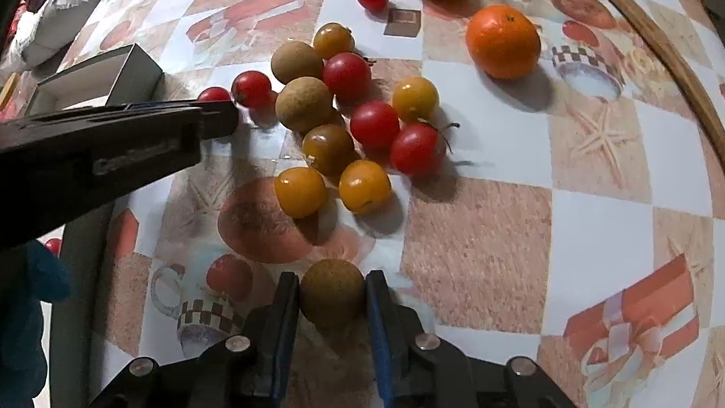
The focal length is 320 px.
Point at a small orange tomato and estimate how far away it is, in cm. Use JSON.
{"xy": [301, 190], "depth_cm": 12.9}
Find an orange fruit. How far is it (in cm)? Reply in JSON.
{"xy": [502, 40], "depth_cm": 11.5}
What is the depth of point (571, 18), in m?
0.136
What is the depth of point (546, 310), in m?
0.106
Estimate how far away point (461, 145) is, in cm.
13.5
